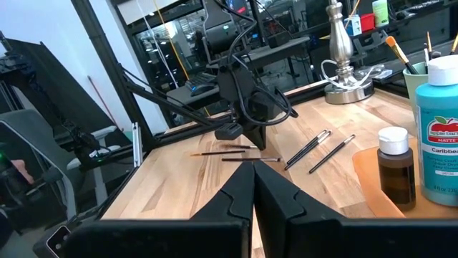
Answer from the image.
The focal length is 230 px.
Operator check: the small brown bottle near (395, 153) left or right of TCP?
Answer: Right
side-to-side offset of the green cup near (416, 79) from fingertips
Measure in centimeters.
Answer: Right 27.6 cm
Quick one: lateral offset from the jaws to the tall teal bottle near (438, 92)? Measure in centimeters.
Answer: Right 18.4 cm
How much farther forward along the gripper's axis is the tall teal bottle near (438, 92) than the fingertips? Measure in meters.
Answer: 0.123 m
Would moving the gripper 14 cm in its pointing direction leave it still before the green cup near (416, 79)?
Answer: Yes
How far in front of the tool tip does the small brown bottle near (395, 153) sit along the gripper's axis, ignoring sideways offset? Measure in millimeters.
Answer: 128 mm
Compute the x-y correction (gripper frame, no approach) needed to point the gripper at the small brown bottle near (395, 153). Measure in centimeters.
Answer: Right 16.3 cm, down 5.7 cm
